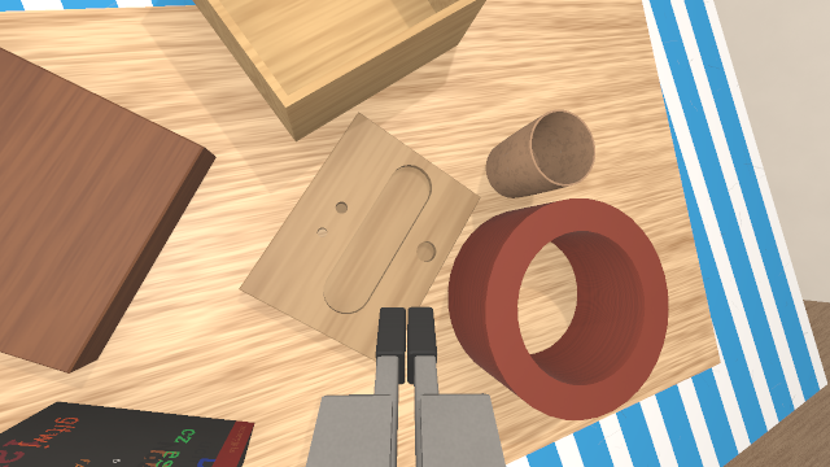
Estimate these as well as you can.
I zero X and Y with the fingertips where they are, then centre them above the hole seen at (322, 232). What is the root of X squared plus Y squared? ~4.3 centimetres
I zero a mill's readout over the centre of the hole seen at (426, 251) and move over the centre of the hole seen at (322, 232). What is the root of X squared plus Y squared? ~5.7 centimetres
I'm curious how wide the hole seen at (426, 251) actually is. ~1.1 centimetres
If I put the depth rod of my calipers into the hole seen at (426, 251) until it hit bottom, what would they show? ~0.5 centimetres
